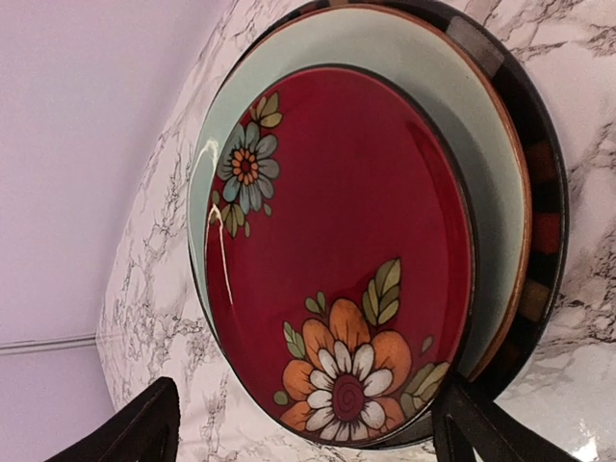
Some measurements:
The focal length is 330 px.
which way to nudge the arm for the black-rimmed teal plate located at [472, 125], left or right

right

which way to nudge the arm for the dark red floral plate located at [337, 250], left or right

right

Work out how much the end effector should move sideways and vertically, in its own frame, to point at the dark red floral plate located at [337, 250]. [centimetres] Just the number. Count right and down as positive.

1.4, -2.3

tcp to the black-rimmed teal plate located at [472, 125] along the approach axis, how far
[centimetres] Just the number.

3.4

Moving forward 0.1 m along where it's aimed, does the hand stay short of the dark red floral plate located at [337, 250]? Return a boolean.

False

